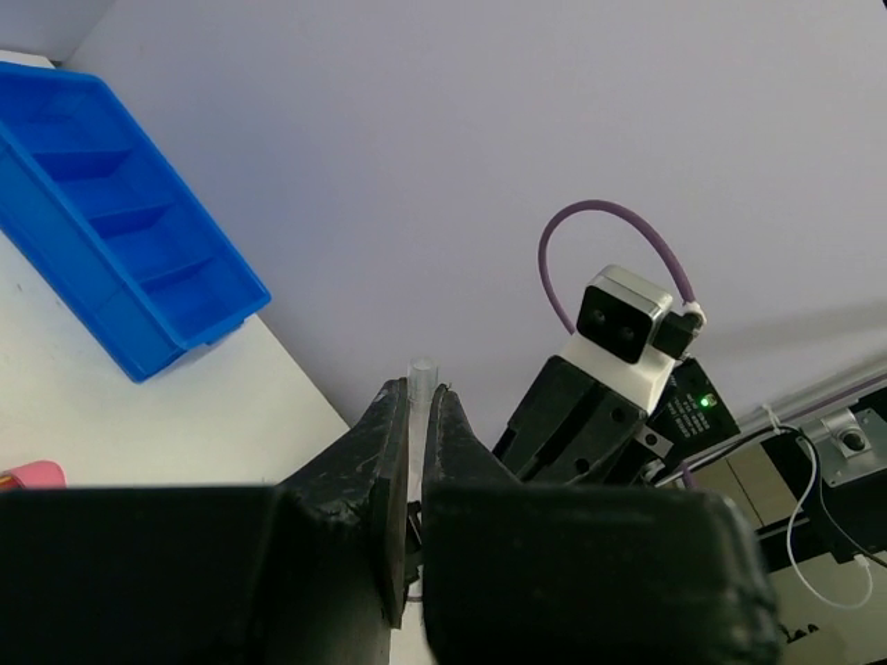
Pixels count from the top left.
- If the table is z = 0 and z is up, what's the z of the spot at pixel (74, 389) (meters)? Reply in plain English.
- It's 0.000 m up.
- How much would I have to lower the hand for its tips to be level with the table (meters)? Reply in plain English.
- The tips are 0.419 m up.
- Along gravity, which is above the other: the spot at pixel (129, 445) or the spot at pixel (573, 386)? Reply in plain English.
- The spot at pixel (573, 386) is higher.
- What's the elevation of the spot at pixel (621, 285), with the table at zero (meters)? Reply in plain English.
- It's 0.476 m up.
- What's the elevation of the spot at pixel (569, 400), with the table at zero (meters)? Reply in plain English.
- It's 0.423 m up.
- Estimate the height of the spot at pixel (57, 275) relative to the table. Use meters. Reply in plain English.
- It's 0.017 m up.
